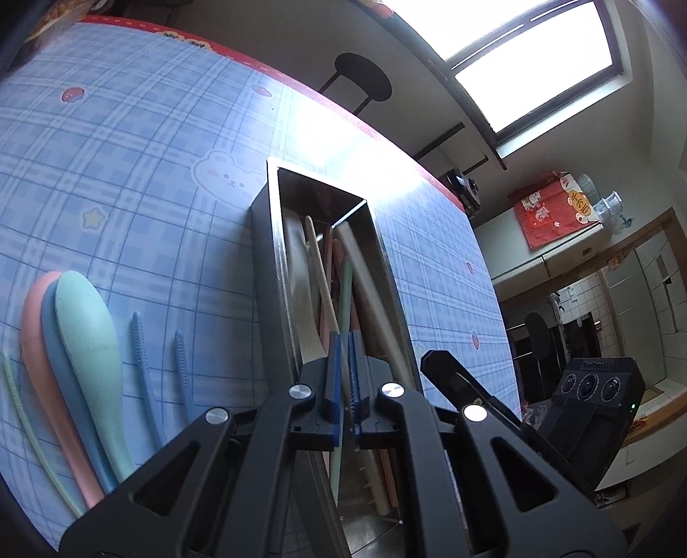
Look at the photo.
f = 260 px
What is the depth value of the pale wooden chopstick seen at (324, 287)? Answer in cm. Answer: Depth: 16.9 centimeters.
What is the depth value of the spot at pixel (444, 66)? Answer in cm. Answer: Depth: 92.3 centimeters.
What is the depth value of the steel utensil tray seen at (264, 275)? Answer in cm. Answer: Depth: 14.6 centimeters.
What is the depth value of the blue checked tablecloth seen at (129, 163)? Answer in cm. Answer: Depth: 12.1 centimeters.
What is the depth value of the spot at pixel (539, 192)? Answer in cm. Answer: Depth: 140.2 centimeters.
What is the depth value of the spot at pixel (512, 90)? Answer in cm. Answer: Depth: 102.3 centimeters.
